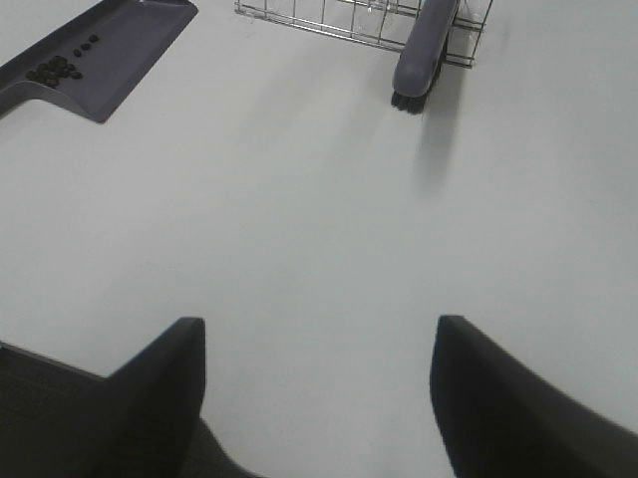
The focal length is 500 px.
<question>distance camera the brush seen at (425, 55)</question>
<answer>I'd estimate 408 mm.</answer>
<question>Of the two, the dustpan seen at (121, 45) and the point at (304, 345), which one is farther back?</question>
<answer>The dustpan seen at (121, 45) is the more distant one.</answer>
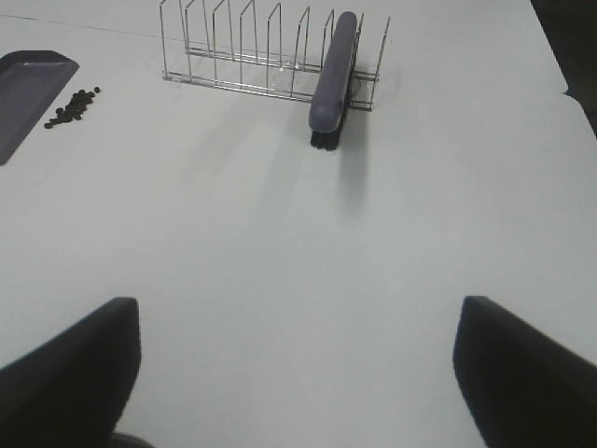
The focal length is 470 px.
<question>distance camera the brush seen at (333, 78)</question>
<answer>I'd estimate 487 mm.</answer>
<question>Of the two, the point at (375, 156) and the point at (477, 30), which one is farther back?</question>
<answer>The point at (477, 30) is the more distant one.</answer>
